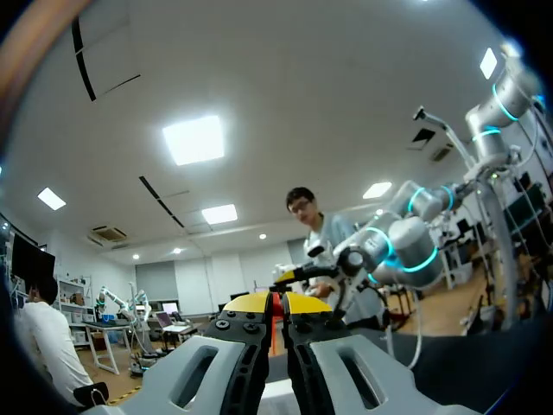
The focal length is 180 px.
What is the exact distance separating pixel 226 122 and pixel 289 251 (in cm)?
412.7

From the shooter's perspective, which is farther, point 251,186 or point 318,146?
point 251,186

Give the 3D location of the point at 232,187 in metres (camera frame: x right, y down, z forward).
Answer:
(-0.736, -0.404, 2.686)

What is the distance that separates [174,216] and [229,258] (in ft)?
7.80

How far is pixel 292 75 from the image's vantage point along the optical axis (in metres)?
1.34

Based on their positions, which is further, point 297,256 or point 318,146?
point 297,256

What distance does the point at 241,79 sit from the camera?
126.8cm

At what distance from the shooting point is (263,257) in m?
5.03

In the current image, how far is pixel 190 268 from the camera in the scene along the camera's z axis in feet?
15.82

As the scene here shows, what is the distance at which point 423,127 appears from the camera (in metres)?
2.23

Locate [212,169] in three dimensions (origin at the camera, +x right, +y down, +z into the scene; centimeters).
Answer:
(-87.8, -58.2, 221.5)

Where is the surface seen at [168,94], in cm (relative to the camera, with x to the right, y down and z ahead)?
(-99.7, -105.6, 113.4)

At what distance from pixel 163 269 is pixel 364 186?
6.07 m

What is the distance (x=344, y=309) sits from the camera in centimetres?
30.8

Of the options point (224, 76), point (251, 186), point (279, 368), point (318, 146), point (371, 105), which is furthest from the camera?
point (251, 186)

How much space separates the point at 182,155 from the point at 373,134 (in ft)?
8.49

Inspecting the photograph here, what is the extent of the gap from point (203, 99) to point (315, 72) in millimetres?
1084

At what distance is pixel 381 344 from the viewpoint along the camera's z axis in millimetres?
441

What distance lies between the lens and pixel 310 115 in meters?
1.84

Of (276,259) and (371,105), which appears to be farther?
(276,259)

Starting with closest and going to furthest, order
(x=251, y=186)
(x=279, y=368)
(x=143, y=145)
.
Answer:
(x=279, y=368) < (x=143, y=145) < (x=251, y=186)

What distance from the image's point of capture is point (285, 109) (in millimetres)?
1706

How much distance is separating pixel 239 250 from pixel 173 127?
4.10 metres
